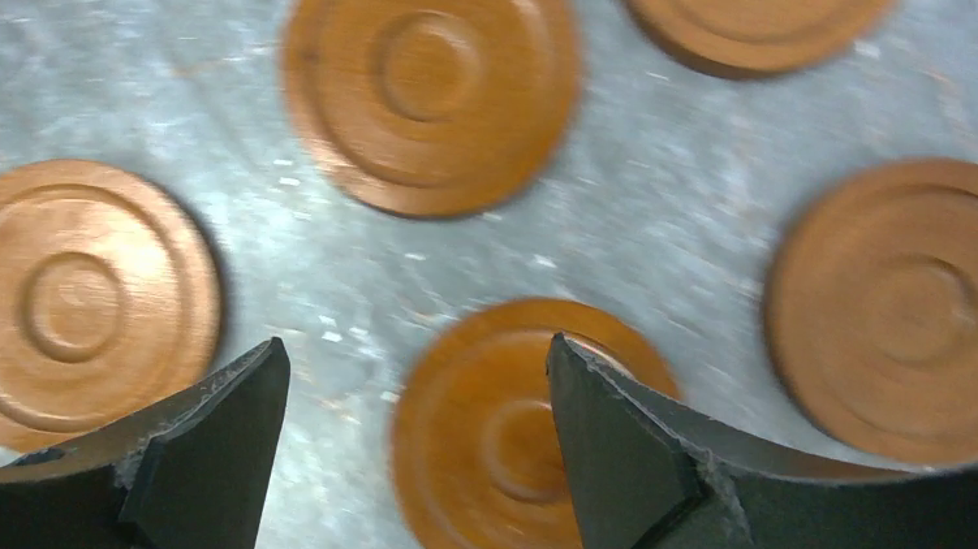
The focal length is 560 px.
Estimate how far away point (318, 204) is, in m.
0.213
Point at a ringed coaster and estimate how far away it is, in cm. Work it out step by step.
Position in the image: (745, 25)
Edges: (641, 26), (871, 26)
Apparent size = 871 - 641 = 230 px
Actual size: about 8.1 cm
Distance from the camera = focal length * actual size / apparent size = 560 * 8.1 / 230 = 19.7 cm
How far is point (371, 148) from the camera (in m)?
0.204
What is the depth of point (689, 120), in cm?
21.0
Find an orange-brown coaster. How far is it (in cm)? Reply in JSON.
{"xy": [70, 282], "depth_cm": 20.9}
